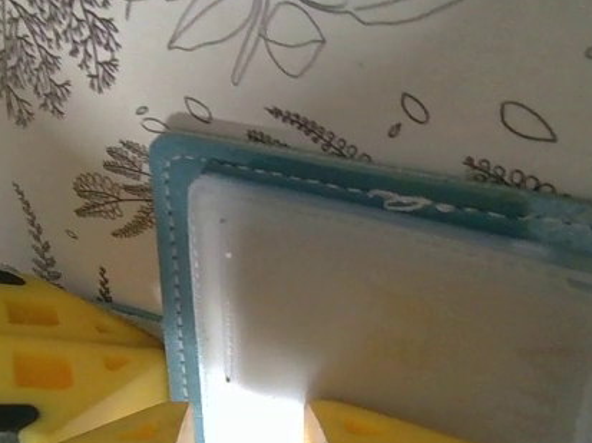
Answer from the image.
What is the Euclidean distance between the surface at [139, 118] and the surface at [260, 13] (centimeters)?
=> Roughly 3.1 cm
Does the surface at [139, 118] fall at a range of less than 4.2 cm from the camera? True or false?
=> False
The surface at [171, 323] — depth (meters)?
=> Roughly 0.106 m
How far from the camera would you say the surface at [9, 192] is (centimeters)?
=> Roughly 12.3 cm
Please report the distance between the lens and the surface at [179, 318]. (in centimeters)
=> Roughly 10.4 cm
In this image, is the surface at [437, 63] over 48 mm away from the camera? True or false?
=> True
